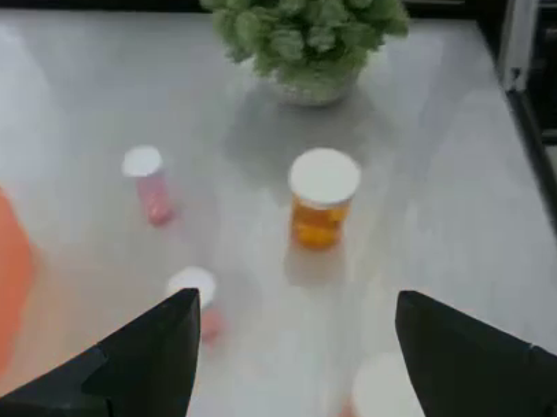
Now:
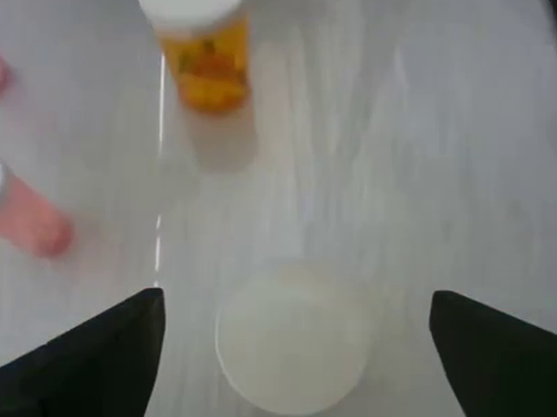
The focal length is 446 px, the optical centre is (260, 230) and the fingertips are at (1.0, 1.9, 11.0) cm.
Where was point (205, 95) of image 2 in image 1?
[311, 237]
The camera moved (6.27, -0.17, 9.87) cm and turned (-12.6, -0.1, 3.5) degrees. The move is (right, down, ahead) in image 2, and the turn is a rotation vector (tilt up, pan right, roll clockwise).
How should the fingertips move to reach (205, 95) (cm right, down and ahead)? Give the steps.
Same point in image 1: (311, 237)
Lens distortion: small
With the camera's turn undone = (311, 237) rotated by (12.6, 0.1, -3.5) degrees = (310, 134)
Shift in x = 310 - 205 = 105 px
Pixels from centre = 310 - 260 = 50 px
Depth = (focal length × move right - pixels from centre × move ahead) / shift = (446 × 6.27 - 50 × 9.87) / 105 = (2796.42 - 493.5) / 105 = 2302.92 / 105 = 21.9 cm
Right of the camera = (x - centre x) × depth / focal length = (205 - 260) × 21.9 / 446 = -2.7 cm
Down from the camera = (y - centre y) × depth / focal length = (95 - 230) × 21.9 / 446 = -6.6 cm
Offset = (right, down, depth) - fingertips = (-2.7, -6.6, 21.9) - (1.0, 1.9, 11.0) = (-3.7, -8.5, 10.9) cm
Is that point where the fingertips would close? no
